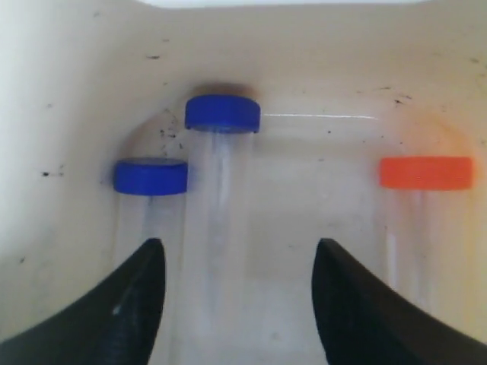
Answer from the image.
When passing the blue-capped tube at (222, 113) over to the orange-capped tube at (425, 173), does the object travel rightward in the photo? yes
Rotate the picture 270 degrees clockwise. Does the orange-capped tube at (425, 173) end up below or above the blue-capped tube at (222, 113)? above
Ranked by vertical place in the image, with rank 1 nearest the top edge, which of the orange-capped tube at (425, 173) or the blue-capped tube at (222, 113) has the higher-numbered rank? the orange-capped tube
